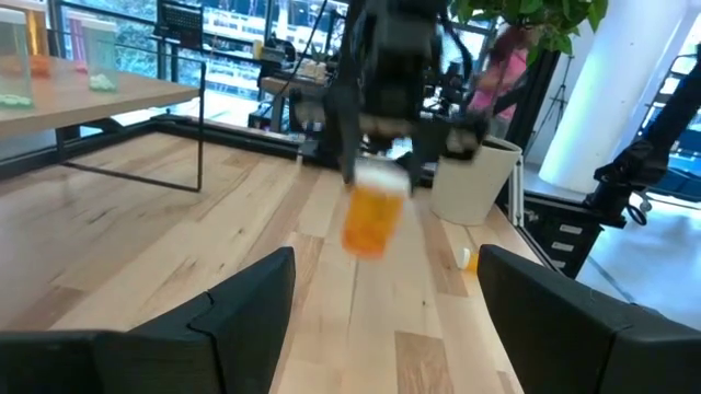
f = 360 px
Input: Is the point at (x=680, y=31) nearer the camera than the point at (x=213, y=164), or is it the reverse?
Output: the point at (x=213, y=164)
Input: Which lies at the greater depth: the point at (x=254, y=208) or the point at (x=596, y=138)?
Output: the point at (x=596, y=138)
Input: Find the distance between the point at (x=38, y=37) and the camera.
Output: 336 mm
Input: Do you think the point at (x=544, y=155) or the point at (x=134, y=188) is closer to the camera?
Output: the point at (x=134, y=188)
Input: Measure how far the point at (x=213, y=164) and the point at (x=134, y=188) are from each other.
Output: 159 mm
